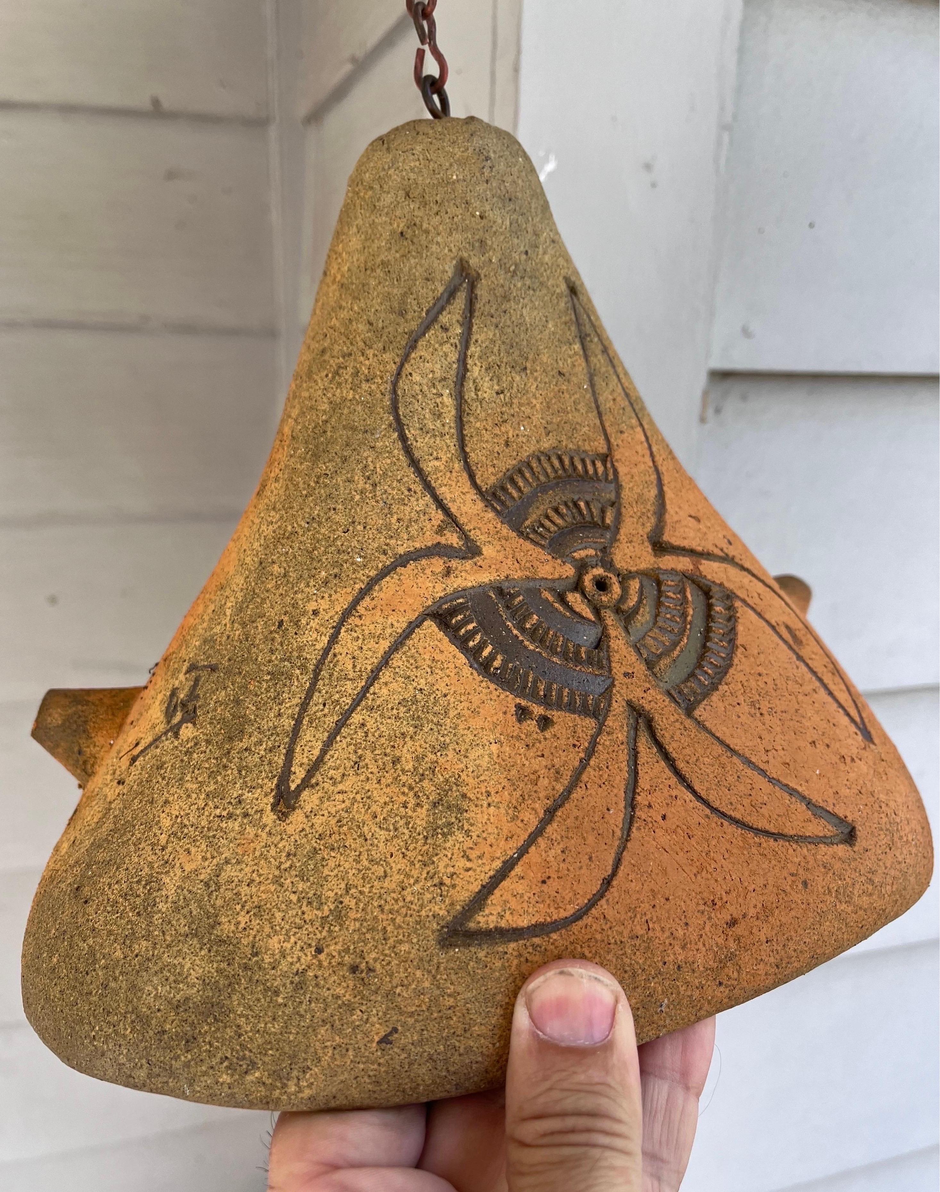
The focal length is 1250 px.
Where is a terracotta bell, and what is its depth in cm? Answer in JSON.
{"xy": [452, 706], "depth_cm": 21.4}
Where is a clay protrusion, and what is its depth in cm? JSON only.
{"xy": [82, 725], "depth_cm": 25.1}
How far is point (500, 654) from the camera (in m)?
0.220
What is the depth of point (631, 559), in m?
0.239
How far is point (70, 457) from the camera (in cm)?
36.1
